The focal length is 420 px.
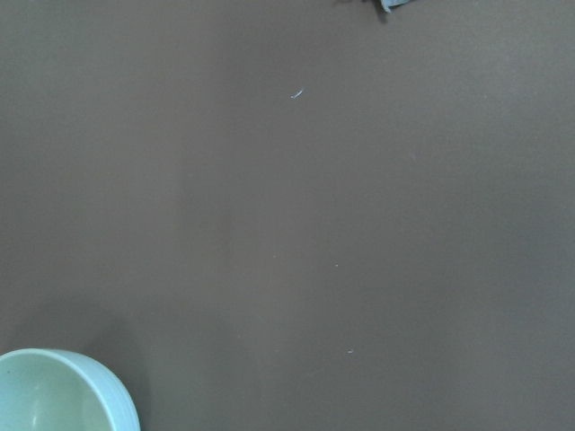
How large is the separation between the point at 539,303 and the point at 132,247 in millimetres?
281

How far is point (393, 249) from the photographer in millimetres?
272

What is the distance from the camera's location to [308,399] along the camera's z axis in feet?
0.898

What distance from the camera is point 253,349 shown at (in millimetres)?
287

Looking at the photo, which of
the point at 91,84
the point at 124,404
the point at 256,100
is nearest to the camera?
the point at 124,404

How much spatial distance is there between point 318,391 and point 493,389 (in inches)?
4.20

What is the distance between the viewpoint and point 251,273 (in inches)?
11.57

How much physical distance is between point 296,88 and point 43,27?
24.6 centimetres

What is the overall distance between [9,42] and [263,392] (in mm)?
379

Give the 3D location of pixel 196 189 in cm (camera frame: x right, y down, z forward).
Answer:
(-6.9, -1.8, 31.2)

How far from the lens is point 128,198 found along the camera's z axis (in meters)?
0.326

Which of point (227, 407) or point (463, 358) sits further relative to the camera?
point (227, 407)

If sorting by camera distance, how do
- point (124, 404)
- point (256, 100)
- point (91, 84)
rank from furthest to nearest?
point (91, 84) > point (256, 100) > point (124, 404)

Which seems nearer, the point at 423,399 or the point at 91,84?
the point at 423,399

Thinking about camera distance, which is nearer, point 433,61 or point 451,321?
point 451,321

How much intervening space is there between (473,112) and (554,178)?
63 mm

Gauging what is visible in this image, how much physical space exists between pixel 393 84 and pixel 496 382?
0.200 meters

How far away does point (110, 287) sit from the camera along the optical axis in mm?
320

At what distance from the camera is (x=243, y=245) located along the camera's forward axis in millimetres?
298

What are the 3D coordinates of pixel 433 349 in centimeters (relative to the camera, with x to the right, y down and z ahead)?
(9.0, 8.5, 25.9)

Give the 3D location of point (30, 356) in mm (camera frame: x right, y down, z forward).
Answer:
(-171, 95, 275)

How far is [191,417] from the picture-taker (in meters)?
0.292

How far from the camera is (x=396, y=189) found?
0.276 m
